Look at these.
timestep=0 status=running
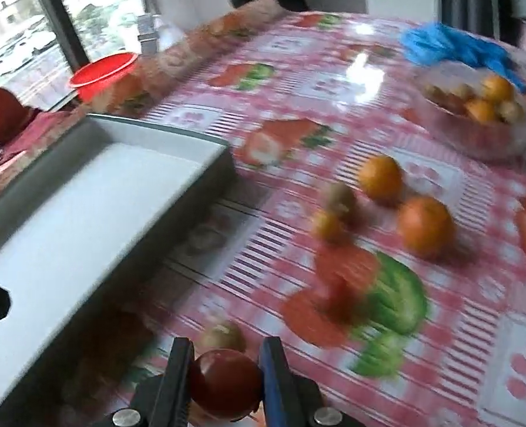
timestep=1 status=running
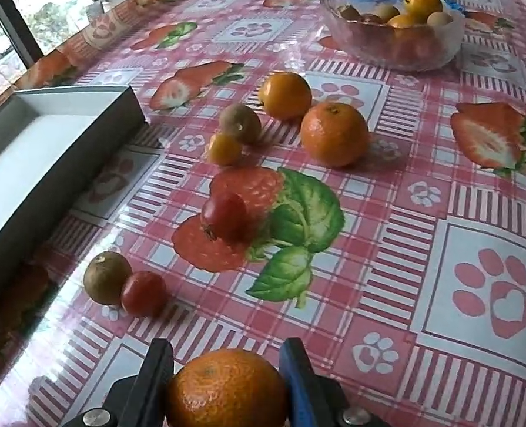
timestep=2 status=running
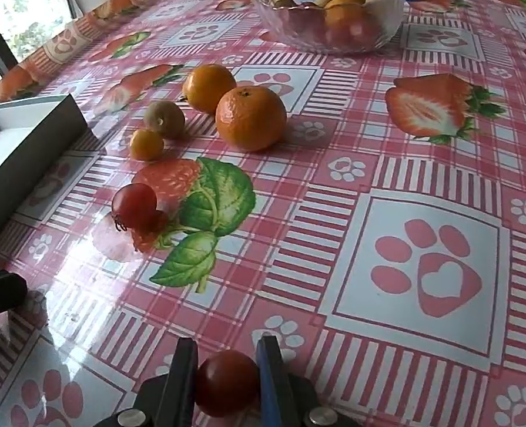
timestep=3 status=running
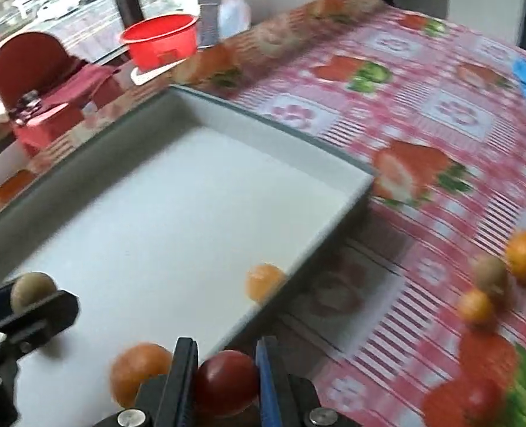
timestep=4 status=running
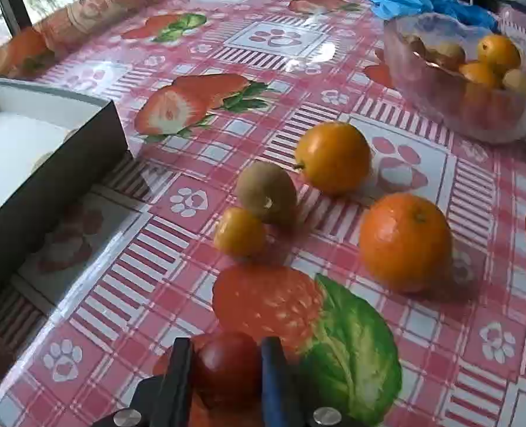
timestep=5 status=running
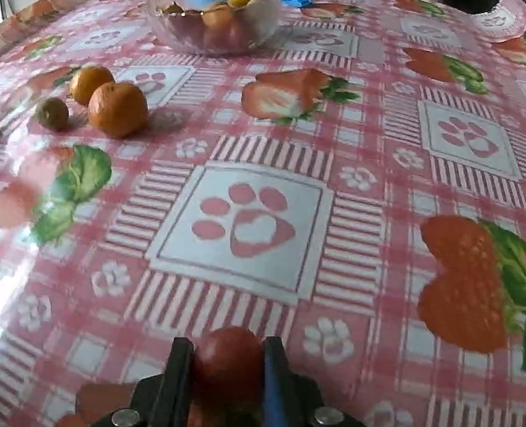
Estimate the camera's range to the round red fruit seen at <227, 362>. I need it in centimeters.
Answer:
10.2 cm
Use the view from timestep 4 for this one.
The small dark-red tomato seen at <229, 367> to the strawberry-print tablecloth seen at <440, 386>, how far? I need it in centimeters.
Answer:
8.0 cm
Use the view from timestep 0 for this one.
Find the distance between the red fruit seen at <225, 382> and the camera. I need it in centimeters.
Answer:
9.6 cm
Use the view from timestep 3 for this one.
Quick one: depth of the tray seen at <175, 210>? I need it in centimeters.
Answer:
25.3 cm
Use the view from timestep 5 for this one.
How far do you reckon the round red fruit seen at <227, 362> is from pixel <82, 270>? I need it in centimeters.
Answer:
9.0 cm
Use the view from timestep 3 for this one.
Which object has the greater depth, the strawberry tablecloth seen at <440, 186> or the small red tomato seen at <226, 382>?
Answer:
the strawberry tablecloth
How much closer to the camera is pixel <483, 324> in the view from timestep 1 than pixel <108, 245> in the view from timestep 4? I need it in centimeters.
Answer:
2.5 cm
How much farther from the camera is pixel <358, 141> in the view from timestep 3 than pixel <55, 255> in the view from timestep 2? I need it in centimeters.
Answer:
11.4 cm
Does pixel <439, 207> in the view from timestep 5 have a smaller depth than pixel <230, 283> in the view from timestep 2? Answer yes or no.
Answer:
no
